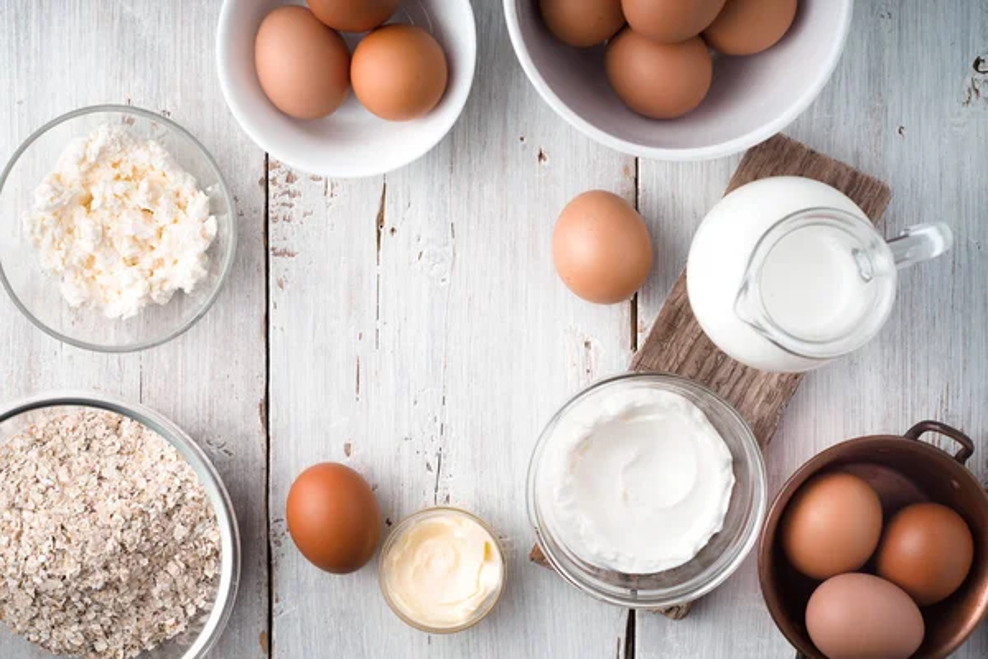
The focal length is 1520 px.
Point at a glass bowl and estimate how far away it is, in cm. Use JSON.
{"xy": [717, 546], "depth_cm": 77.6}
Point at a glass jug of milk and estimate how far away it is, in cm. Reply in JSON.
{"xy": [796, 272], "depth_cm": 69.9}
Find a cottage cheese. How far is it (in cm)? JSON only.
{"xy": [121, 224], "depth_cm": 78.0}
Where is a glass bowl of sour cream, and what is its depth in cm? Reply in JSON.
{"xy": [646, 490], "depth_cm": 77.2}
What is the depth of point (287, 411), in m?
0.81
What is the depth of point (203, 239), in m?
0.79
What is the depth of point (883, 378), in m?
0.80
